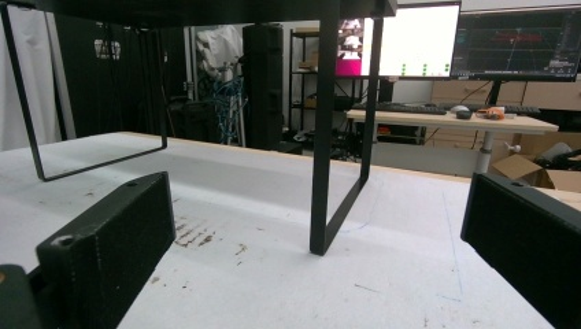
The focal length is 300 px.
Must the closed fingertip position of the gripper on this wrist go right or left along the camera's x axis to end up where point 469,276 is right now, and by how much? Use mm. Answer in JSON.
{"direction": "right", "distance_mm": 119}

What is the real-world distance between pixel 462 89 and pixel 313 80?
1605 millimetres

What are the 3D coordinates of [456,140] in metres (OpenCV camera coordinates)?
(1.275, -0.179, 2.266)

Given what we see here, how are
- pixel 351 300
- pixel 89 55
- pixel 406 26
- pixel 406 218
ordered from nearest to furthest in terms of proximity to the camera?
1. pixel 351 300
2. pixel 406 218
3. pixel 406 26
4. pixel 89 55

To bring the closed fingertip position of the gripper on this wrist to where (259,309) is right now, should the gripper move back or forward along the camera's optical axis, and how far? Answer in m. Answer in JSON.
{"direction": "forward", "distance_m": 0.066}

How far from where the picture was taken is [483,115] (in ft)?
4.10

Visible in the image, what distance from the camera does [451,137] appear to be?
7.547 ft

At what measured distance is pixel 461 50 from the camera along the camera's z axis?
1.44 meters

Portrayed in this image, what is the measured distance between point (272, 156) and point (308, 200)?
180mm

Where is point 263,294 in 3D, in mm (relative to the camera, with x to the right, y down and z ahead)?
(-17, 83, 190)

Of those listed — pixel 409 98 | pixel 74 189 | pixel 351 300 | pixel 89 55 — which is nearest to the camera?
pixel 351 300

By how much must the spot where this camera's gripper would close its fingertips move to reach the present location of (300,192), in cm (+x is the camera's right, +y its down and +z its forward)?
(0.4, 2.7, 24.1)

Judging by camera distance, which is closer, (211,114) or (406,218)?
(406,218)

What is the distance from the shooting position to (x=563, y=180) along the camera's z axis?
5.220 ft

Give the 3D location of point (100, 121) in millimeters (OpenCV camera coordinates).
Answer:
(-1068, -240, 1668)

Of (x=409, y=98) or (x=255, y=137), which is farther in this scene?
(x=409, y=98)

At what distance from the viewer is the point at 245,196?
1.109 feet

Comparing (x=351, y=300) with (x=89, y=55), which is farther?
(x=89, y=55)

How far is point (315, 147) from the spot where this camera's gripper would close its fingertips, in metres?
0.10

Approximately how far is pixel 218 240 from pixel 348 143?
102.98 inches

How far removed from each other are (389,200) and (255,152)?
0.26 meters

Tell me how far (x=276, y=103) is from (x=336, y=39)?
242.4 cm

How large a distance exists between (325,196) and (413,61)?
4.889 ft

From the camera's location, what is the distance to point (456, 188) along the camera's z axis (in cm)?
37.4

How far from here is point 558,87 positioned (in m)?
1.88

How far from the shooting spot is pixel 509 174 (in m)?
1.78

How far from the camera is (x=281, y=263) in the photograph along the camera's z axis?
22.0 cm
